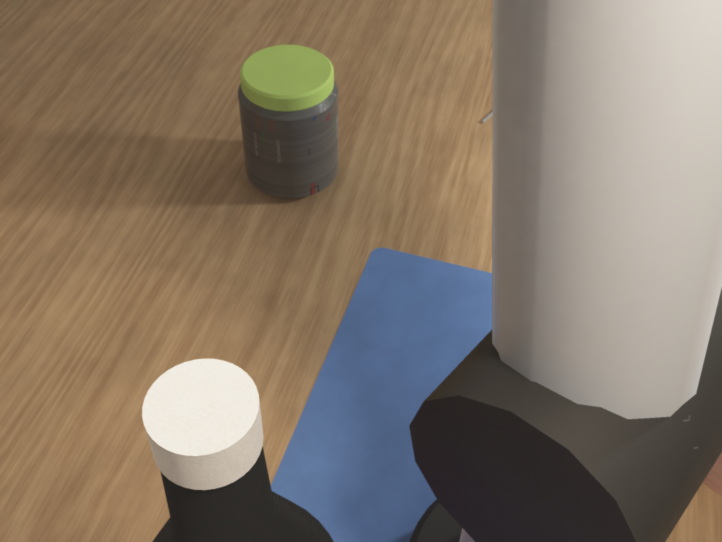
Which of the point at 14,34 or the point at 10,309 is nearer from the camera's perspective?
the point at 10,309

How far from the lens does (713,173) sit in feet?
0.760

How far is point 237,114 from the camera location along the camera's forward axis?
80.2cm

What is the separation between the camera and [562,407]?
11.46 inches

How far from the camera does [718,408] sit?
319 millimetres

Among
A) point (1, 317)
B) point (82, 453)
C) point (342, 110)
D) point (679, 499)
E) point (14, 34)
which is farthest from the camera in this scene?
point (14, 34)

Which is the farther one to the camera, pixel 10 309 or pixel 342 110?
pixel 342 110

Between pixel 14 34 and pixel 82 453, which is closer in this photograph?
pixel 82 453

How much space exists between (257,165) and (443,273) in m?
0.176

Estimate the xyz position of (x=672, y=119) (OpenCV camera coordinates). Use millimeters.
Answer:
(78, -38, 216)

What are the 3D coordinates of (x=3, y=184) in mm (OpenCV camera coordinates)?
(-304, -73, 729)

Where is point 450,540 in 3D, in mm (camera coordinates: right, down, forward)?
(50, 151, 480)

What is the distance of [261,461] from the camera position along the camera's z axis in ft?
0.782

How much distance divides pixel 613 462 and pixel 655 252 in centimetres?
8.0

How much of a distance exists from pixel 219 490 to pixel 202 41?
73.2 cm

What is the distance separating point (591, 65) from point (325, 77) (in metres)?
0.470

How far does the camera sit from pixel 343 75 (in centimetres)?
84.8

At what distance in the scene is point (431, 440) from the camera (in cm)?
33.6

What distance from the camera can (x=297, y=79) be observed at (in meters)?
0.661

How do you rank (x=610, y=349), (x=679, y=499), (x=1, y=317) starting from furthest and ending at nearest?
(x=1, y=317)
(x=679, y=499)
(x=610, y=349)

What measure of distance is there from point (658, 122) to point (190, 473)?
148 mm

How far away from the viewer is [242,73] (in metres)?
0.665

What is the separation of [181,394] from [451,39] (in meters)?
0.740
